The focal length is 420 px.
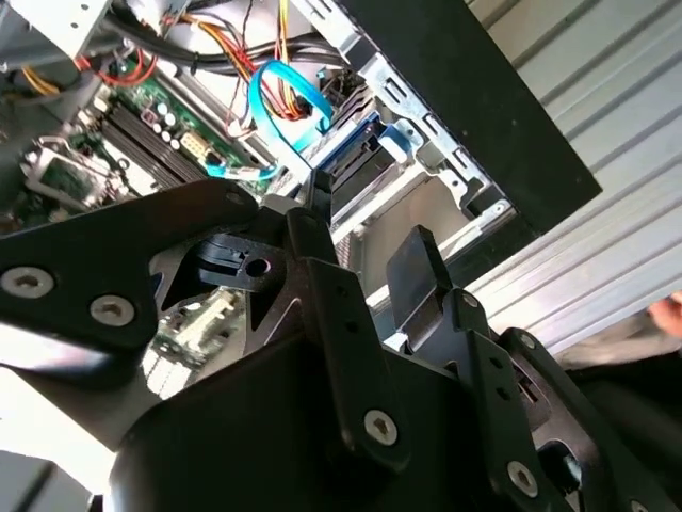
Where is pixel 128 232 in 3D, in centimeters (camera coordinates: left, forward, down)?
(4.1, 8.1, -0.4)

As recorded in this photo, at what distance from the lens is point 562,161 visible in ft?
0.630

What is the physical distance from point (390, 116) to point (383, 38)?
0.043 meters

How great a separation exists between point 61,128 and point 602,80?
17.83 inches

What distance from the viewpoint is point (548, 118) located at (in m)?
0.183

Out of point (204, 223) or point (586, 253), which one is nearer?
point (204, 223)

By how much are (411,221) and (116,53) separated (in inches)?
10.07

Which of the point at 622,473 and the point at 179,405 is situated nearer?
the point at 179,405

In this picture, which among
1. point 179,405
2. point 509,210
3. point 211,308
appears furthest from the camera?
point 211,308

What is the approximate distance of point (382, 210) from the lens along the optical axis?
396mm

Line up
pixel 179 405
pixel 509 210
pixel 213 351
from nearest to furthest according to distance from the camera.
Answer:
pixel 179 405 → pixel 509 210 → pixel 213 351

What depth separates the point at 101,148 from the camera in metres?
0.368

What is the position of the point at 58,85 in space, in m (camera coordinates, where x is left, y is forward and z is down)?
(0.217, 0.322, -0.129)

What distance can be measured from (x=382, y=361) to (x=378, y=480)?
0.021 m

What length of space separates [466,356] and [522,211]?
5.26 inches

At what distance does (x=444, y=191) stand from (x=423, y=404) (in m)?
0.252

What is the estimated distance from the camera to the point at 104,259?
2.87 inches

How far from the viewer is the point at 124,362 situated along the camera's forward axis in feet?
0.208

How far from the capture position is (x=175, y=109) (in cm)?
34.7

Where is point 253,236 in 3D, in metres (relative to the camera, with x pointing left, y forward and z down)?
(0.021, 0.104, -0.004)

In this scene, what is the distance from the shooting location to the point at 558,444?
0.099m

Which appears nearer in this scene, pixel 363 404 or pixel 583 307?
pixel 363 404

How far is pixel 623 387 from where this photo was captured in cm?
69.8
